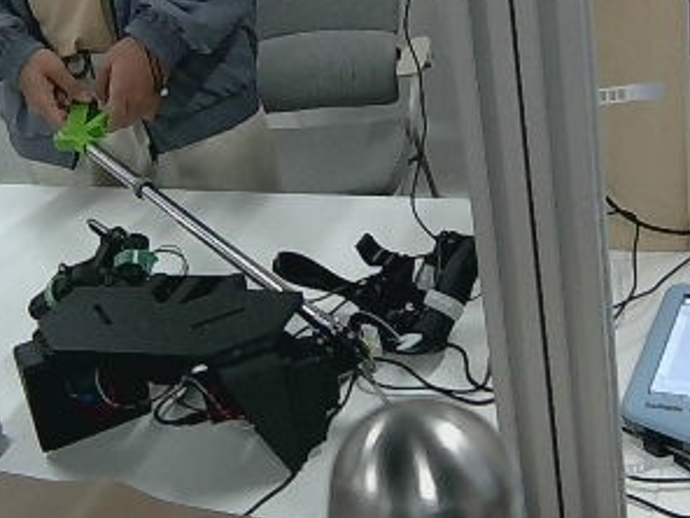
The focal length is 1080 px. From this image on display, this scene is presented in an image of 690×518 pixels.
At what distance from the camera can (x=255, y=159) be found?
1.60 metres

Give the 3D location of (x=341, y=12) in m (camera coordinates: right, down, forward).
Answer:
(-0.008, -0.583, 2.521)

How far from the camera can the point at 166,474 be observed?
0.99m

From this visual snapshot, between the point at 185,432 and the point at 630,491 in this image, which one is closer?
the point at 630,491

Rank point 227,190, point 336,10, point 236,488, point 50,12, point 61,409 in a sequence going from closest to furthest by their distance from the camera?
point 236,488 < point 61,409 < point 50,12 < point 227,190 < point 336,10

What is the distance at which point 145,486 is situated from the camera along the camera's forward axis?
0.98 m

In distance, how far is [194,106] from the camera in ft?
5.03

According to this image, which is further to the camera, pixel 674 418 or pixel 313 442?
pixel 313 442

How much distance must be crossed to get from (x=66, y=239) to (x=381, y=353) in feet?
1.92

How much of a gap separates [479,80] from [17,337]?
89.1cm

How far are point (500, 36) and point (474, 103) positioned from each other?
37 millimetres

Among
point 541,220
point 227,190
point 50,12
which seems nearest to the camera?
point 541,220

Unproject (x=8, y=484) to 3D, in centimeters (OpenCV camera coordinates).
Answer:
(-26.1, 17.4, 84.5)

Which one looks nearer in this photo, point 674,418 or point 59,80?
point 674,418

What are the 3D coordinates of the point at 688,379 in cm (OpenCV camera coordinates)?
(29.5, 10.2, 94.2)

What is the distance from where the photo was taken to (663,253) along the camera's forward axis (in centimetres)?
118.4

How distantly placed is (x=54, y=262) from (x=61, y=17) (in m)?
0.34

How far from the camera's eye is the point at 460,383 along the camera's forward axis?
104.4 centimetres

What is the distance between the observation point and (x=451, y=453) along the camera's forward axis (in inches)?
5.32

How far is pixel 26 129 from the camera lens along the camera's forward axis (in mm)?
1582

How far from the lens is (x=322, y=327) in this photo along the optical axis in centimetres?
100.6

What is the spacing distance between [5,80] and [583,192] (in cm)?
114.9

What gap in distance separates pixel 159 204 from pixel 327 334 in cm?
45.0
